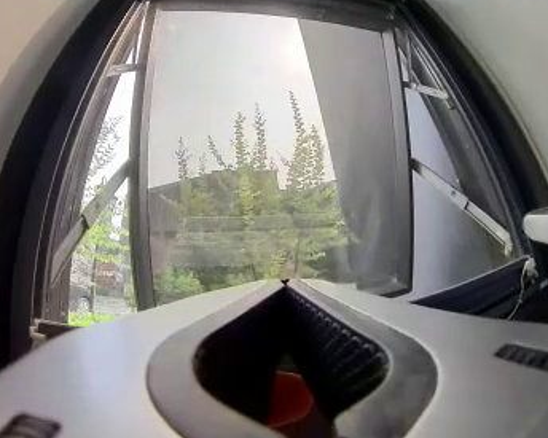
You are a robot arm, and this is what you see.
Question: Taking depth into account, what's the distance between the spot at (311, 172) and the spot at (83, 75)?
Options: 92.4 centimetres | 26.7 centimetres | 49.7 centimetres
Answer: 49.7 centimetres

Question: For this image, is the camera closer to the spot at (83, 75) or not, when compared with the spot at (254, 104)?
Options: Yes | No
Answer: Yes

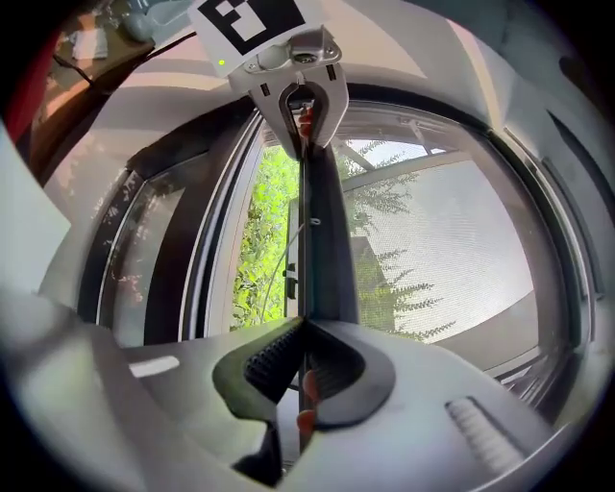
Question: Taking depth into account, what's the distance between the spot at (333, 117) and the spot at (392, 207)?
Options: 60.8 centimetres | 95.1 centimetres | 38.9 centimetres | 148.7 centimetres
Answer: 38.9 centimetres

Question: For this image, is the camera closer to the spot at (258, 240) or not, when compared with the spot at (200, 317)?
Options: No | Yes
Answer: No

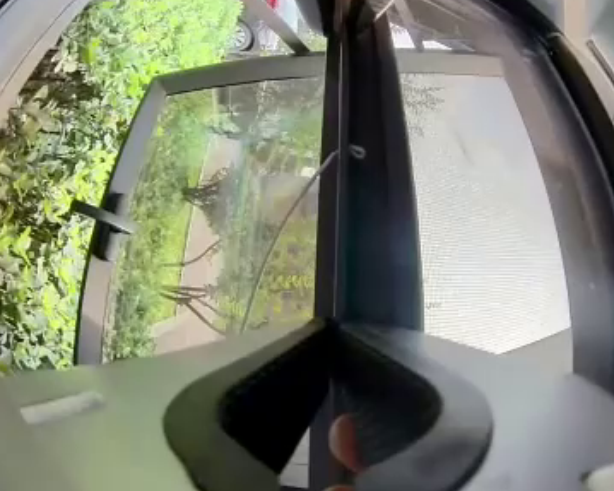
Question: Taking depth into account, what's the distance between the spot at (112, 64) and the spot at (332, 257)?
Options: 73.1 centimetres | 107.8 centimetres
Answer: 73.1 centimetres

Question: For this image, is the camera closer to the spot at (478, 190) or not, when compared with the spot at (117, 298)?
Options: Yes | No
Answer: Yes

